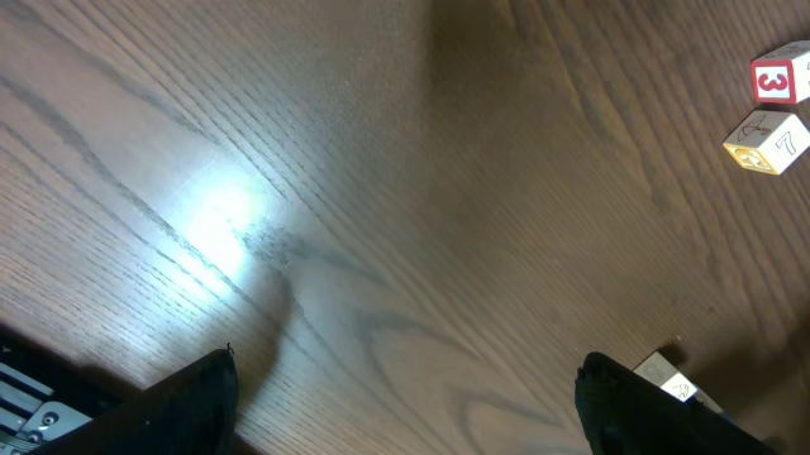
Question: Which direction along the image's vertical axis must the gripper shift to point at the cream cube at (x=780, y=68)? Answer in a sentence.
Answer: Go up to aim at the cream cube at (x=780, y=68).

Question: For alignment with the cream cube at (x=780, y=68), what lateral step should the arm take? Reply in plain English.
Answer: 24.2 centimeters right to line up with the cream cube at (x=780, y=68).

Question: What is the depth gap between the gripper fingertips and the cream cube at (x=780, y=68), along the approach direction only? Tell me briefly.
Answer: Close to 21.4 centimeters.

